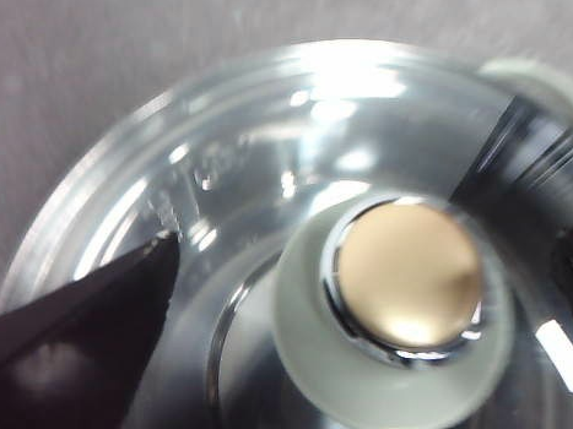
### How much do the fingers need to go left or right to get in line with the lid at [287, 134]? Reply in plain English.
From here, 3.7 cm to the left.

### How far must the jaws travel forward to reach the level of the lid at [287, 134]? Reply in plain English.
About 12.1 cm.

